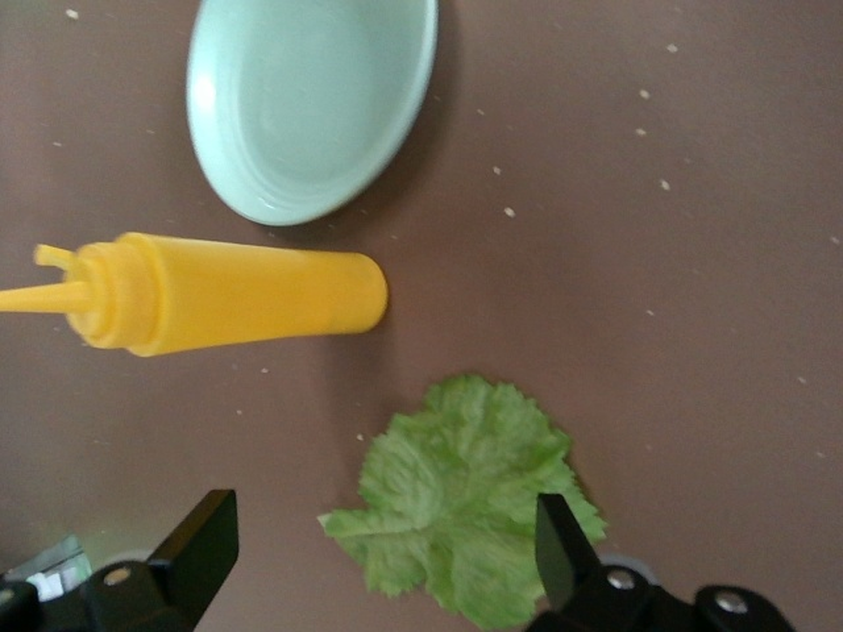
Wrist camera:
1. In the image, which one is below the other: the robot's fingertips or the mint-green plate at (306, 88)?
The robot's fingertips.
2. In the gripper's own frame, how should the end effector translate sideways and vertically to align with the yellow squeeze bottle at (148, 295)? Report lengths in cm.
Left: 8.5 centimetres, up: 6.6 centimetres.
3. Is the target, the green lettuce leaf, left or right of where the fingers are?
Right.
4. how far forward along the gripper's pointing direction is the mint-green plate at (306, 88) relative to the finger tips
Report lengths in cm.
18.0 centimetres.
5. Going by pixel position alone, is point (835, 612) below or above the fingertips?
Below.
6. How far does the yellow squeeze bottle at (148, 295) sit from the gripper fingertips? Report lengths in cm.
10.9 centimetres.
